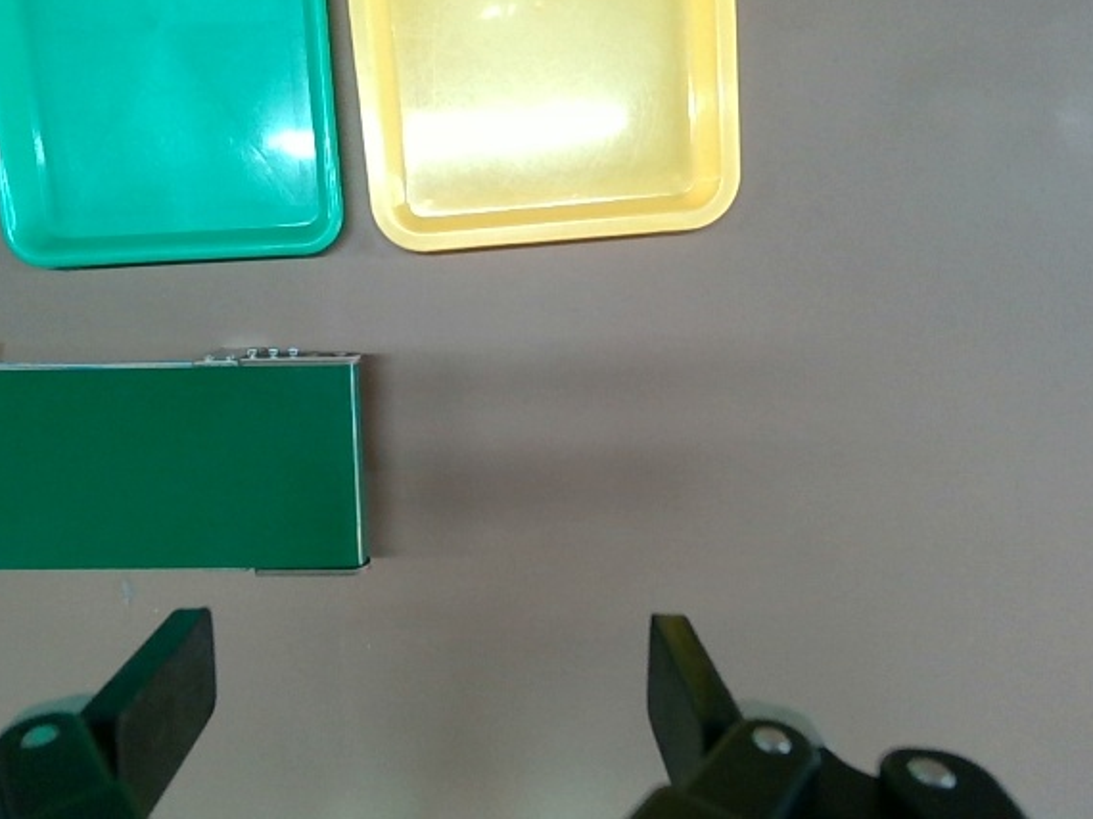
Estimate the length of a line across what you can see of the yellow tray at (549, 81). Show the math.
Real size: about 26.6 cm
Edges: (358, 75), (736, 64)
Apparent size = sqrt((736 - 358)^2 + (75 - 64)^2) = 378 px
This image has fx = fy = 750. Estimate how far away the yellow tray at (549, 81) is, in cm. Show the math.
Distance = focal length * real size / apparent size = 750 * 26.6 / 378 = 52.8 cm
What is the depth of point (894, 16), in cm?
53.0
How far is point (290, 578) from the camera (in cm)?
61.0
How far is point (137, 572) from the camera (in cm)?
61.0
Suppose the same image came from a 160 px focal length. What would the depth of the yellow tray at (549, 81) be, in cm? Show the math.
Distance = focal length * real size / apparent size = 160 * 26.6 / 378 = 11.3 cm
